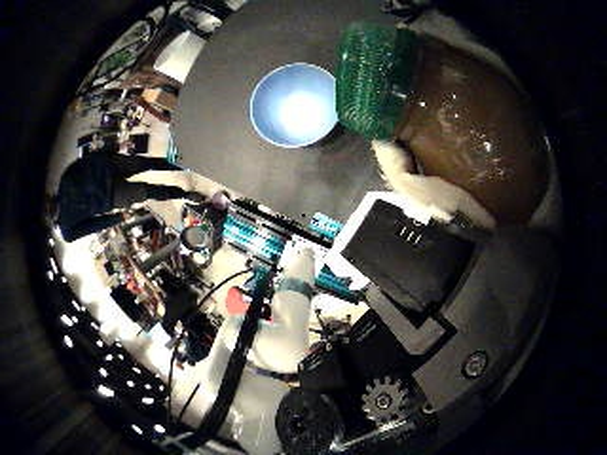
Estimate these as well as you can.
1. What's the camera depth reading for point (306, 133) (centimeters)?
25.5
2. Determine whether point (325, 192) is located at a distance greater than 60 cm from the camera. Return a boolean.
false
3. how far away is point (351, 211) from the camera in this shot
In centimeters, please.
31.1
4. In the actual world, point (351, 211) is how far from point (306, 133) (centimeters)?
18.5
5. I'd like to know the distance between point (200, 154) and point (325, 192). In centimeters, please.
36.1
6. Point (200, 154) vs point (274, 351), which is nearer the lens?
point (274, 351)
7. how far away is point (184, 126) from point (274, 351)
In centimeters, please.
62.9
